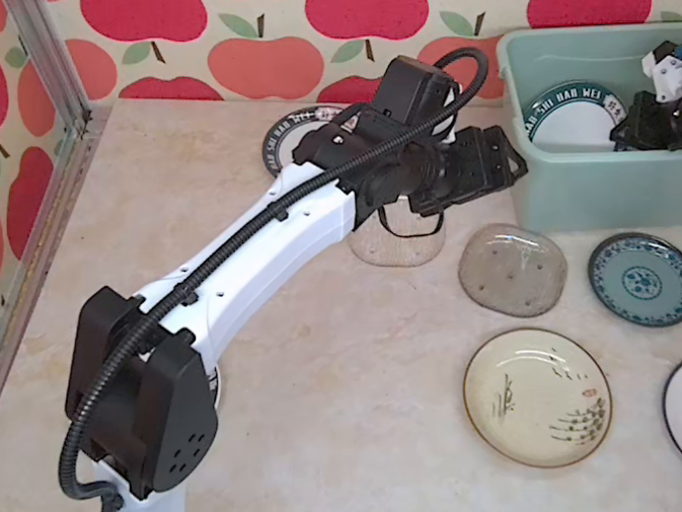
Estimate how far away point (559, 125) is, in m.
1.106
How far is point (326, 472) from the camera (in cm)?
86.5
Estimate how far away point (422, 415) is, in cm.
90.9
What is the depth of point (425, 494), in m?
0.852
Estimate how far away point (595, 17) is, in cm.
114.4
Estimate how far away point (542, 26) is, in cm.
113.3
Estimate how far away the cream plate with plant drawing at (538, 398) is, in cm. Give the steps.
Opposite edges: (462, 398), (613, 398)
True span ≈ 18.3 cm
Apparent span = 613 − 462 = 151 px
Focal length ≈ 740 px
Depth = focal length × true span / apparent span = 740 × 18.3 / 151 = 89.7 cm
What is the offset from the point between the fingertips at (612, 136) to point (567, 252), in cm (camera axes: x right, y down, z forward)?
-6.0, 16.5, 1.2
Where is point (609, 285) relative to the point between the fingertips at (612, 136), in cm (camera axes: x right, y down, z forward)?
-1.3, 20.6, -2.8
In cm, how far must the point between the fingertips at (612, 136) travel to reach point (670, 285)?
22.0
